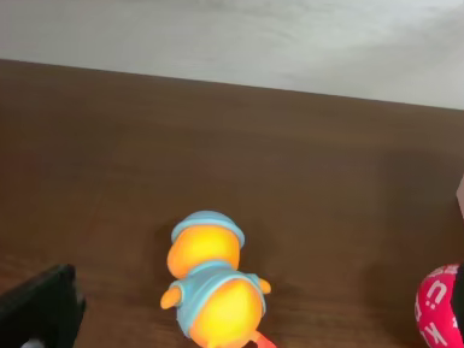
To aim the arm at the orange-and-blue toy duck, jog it 3.5 cm left and 11.8 cm down.
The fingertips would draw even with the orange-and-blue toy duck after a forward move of 10.6 cm.
